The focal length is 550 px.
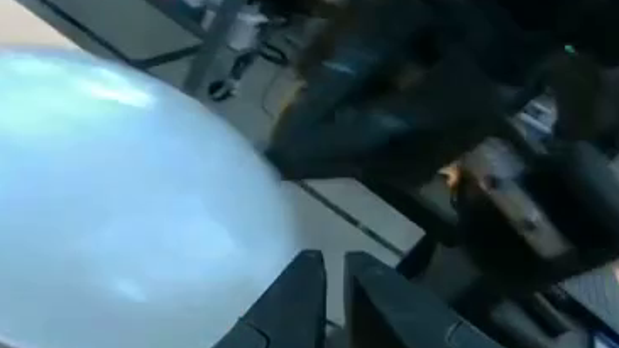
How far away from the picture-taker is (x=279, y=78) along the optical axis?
3.318 meters

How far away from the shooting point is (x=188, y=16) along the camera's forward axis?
234.2 cm

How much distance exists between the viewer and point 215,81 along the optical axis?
260.0cm

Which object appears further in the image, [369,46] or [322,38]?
[322,38]

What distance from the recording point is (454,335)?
70 mm

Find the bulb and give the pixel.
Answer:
(61,235)

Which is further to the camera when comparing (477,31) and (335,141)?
(477,31)

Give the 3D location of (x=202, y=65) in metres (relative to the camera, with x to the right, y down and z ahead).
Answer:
(-0.467, -0.471, 2.354)

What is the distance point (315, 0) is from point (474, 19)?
6.4 cm

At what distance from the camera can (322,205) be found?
236.5 cm

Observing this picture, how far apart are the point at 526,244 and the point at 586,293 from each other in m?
0.837

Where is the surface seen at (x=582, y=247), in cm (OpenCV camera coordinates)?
(9.2, 2.5, 18.9)

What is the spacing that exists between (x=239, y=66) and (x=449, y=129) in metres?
2.625

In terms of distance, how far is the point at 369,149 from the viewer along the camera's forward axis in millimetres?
160

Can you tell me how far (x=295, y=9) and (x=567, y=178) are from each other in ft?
0.395

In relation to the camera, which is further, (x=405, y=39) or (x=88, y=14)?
(x=88, y=14)

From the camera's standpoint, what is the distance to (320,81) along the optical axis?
0.526 ft

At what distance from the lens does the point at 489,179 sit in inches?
7.67
